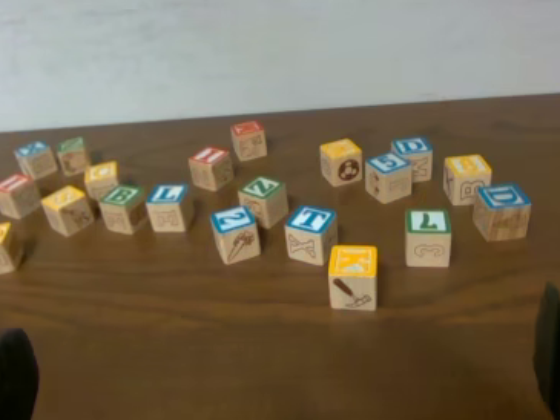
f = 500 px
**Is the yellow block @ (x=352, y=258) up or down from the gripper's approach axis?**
Down.

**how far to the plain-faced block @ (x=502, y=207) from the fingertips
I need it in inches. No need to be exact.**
12 inches.

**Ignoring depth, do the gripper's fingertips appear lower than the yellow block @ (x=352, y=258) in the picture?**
Yes.

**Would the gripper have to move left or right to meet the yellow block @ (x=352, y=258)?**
Right.

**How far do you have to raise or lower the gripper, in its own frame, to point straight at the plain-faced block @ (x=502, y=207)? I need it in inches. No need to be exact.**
Down: 4 inches.

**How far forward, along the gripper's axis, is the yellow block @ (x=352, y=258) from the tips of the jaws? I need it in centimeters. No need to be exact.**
20 centimeters.

